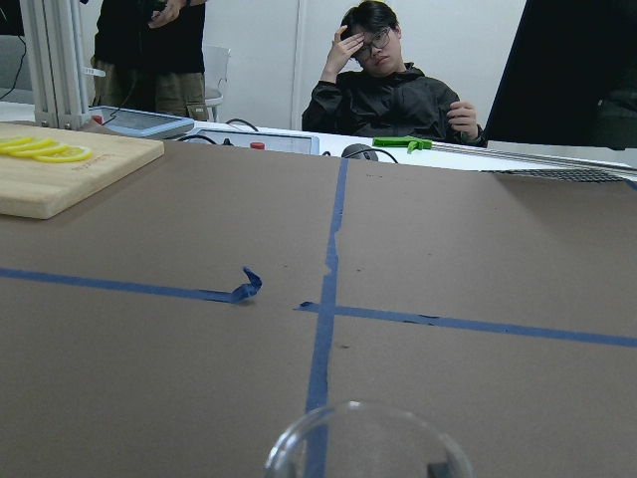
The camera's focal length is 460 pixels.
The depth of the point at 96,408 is 20.7 centimeters.
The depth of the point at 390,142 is 124.5 centimeters.
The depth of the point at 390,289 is 33.0 centimeters.
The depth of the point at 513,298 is 33.4 centimeters.
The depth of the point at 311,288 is 32.2 centimeters.
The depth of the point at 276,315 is 28.8 centimeters.
